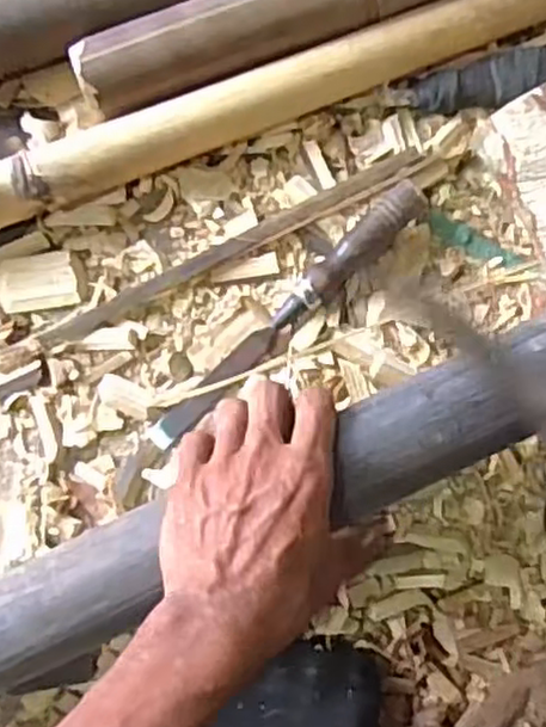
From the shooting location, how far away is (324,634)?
515 millimetres

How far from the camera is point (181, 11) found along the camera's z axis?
0.532m

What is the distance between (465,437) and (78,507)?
0.259m

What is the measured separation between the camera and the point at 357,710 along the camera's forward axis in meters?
0.498

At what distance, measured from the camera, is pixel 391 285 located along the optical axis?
0.560 meters

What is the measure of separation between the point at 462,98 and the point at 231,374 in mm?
254

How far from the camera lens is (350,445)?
45.5 cm

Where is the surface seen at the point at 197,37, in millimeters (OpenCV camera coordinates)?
(-48, -212, 529)

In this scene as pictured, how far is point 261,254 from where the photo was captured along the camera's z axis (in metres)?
0.568

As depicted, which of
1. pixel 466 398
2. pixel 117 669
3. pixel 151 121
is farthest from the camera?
pixel 151 121

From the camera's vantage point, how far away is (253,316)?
0.560m

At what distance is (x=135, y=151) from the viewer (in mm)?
545

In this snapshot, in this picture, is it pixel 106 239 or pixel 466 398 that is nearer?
pixel 466 398

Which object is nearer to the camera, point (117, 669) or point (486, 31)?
point (117, 669)

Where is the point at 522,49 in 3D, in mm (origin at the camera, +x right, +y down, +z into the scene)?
(177, -223, 569)

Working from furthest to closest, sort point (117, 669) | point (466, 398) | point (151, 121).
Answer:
1. point (151, 121)
2. point (466, 398)
3. point (117, 669)

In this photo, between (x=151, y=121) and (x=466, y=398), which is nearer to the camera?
(x=466, y=398)

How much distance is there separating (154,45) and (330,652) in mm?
399

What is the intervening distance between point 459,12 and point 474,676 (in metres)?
0.438

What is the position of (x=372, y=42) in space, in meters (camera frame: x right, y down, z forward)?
(0.067, -0.218, 0.547)

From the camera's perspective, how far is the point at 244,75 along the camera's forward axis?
0.541 meters

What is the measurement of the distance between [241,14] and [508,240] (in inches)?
9.33

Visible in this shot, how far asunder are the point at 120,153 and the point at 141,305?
0.102m
